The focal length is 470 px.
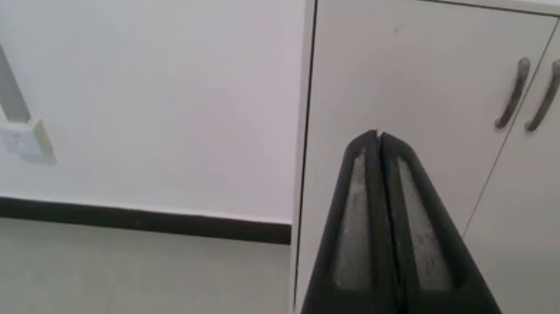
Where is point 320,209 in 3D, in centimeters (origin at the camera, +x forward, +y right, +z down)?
(60.2, 5.4, 6.8)

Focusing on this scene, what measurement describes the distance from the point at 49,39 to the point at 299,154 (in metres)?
0.516

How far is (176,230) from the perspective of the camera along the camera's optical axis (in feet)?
3.602

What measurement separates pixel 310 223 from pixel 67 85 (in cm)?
52.4

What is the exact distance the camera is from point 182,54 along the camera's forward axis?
2.607ft

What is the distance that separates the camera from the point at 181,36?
0.773 m

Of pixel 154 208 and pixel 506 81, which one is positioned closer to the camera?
pixel 506 81

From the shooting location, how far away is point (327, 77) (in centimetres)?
46.8

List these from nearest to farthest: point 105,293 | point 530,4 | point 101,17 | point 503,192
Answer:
point 530,4 → point 503,192 → point 101,17 → point 105,293

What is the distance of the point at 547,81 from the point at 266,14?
42.5 cm

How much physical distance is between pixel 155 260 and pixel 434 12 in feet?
2.766

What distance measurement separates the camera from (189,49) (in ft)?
2.572

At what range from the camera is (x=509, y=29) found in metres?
0.418

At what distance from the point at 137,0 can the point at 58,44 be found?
0.170 m

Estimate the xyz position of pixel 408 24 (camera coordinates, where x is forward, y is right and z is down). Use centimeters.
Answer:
(42.5, 12.0, -12.3)

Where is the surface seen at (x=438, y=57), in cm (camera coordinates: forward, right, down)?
(44.5, 15.6, -9.8)

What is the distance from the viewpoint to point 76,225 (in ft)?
3.699

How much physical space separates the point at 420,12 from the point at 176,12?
0.445 metres

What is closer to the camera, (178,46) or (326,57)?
(326,57)

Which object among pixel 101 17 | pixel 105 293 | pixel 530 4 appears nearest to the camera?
pixel 530 4

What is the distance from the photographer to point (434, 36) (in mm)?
430

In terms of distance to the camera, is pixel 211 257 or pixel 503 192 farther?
pixel 211 257

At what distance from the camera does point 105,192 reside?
1051 millimetres
